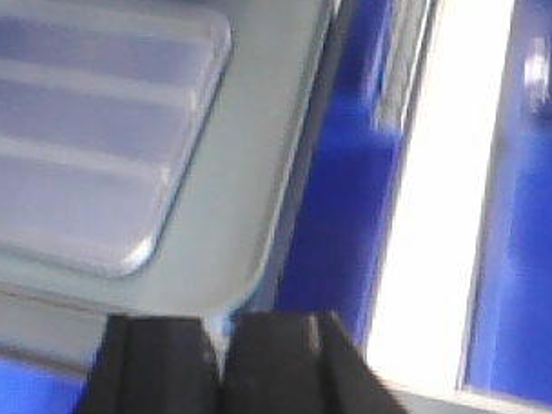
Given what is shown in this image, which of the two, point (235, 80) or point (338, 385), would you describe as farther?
point (235, 80)

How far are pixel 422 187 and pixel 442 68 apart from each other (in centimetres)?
6.5

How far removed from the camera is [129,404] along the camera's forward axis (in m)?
0.096

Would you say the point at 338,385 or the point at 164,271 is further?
the point at 164,271

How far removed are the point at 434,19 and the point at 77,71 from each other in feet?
0.562

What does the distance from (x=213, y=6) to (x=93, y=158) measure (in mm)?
102

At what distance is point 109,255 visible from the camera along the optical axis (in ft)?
1.158

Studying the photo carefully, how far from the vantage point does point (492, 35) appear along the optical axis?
0.416m

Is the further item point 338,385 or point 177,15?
point 177,15

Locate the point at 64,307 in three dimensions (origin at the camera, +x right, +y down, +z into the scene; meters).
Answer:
(-0.083, 0.039, 0.350)

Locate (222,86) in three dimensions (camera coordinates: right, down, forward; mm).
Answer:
(-24, -54, 398)

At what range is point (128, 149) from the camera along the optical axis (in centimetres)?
38.2

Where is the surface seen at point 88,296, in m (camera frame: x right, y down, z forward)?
(-0.073, 0.035, 0.350)

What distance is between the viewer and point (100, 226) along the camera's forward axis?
1.185ft

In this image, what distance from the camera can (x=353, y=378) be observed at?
10.1 centimetres

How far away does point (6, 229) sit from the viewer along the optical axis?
1.194 ft

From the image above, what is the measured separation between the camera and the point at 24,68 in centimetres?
41.6

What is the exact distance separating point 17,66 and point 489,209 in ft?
0.738

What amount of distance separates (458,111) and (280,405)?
0.315m

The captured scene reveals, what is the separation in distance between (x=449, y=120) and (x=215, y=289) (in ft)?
0.432

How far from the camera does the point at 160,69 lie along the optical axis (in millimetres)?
407
